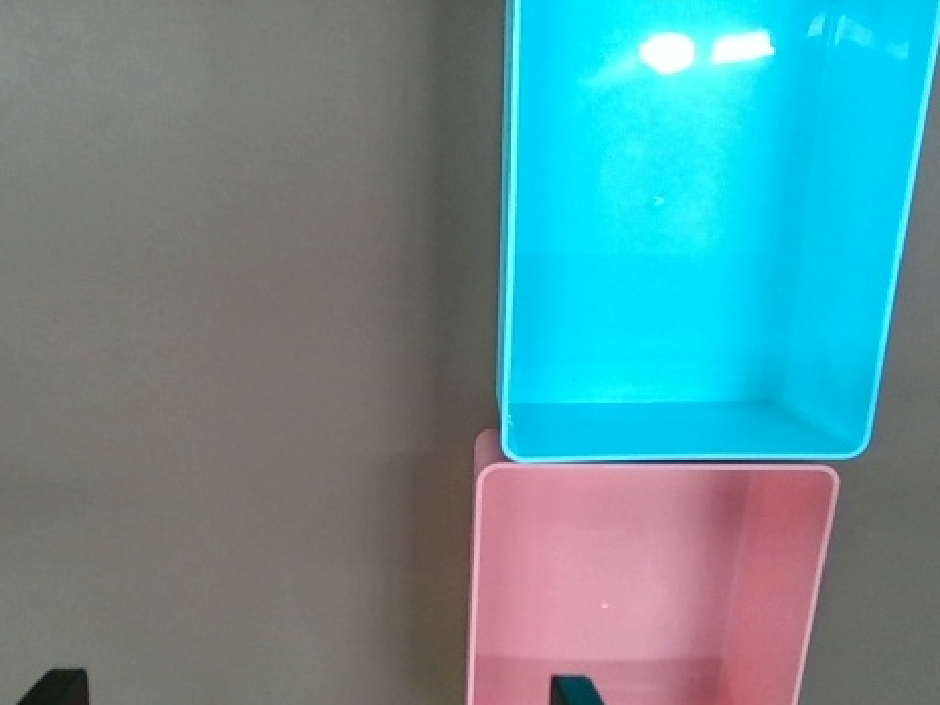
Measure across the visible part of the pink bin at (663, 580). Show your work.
True size ≈ 25.4 cm
Edge pixels: (471, 638), (805, 650)
Apparent size = sqrt((805 - 471)^2 + (650 - 638)^2) = 334 px
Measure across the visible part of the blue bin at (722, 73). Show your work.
True size ≈ 24.9 cm
Edge pixels: (508, 183), (911, 194)
Apparent size = sqrt((911 - 508)^2 + (194 - 183)^2) = 403 px
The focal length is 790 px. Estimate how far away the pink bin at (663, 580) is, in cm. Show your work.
Distance = focal length * true size / apparent size = 790 * 25.4 / 334 = 60.1 cm
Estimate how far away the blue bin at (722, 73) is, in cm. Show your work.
Distance = focal length * true size / apparent size = 790 * 24.9 / 403 = 48.8 cm
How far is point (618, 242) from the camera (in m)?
0.574
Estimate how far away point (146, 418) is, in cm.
61.8
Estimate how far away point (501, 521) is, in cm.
63.6
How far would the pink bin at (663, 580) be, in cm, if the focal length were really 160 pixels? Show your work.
Distance = focal length * true size / apparent size = 160 * 25.4 / 334 = 12.2 cm
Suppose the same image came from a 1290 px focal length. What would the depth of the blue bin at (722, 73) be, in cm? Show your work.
Distance = focal length * true size / apparent size = 1290 * 24.9 / 403 = 79.7 cm
